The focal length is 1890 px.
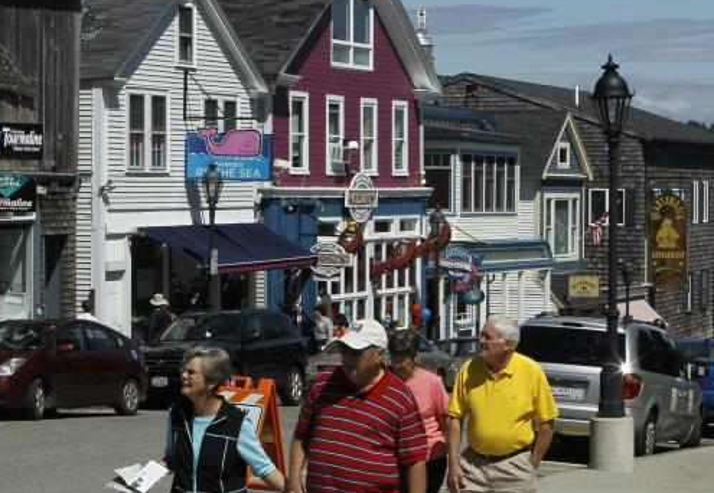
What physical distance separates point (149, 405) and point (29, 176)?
27.3 ft

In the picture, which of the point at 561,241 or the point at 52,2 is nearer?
the point at 52,2

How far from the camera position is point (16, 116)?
39378 mm

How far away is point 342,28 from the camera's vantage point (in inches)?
2138

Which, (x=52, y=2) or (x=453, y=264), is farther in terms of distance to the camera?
(x=453, y=264)

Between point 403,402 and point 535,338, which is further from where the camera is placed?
point 535,338

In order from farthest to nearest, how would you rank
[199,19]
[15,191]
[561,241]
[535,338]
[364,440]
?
[561,241] → [199,19] → [15,191] → [535,338] → [364,440]

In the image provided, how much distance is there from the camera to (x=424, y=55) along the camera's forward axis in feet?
192

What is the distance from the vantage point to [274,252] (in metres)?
47.2

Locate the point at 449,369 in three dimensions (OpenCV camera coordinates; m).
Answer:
(1.46, 1.95, 29.88)

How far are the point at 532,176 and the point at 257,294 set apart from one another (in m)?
20.1

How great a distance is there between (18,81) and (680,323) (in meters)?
44.6

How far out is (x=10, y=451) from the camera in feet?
69.9

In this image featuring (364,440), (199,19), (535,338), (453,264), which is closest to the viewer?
(364,440)

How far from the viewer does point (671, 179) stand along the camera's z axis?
7689 centimetres

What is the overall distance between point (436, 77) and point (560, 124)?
9.67 m

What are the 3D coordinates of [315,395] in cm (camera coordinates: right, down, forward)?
(-21, 73, 928)

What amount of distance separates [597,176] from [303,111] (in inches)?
926

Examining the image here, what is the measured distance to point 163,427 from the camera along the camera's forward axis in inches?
1038

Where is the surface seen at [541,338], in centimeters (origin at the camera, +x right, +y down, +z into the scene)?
(232, 115, 2381)

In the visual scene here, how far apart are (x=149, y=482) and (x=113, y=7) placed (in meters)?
36.2

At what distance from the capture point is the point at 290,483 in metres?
9.06

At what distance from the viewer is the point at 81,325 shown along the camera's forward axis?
95.5ft
